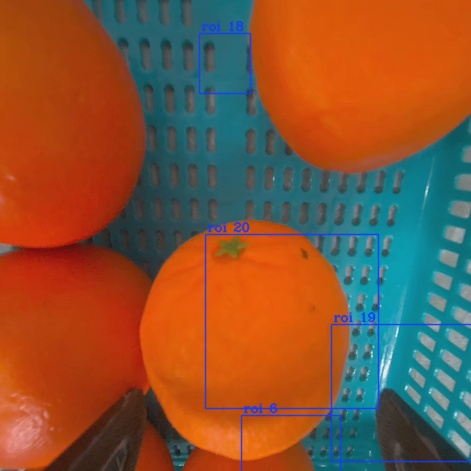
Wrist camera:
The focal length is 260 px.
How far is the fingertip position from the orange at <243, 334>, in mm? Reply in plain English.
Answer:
The gap from the gripper tips to the orange at <243, 334> is around 33 millimetres.
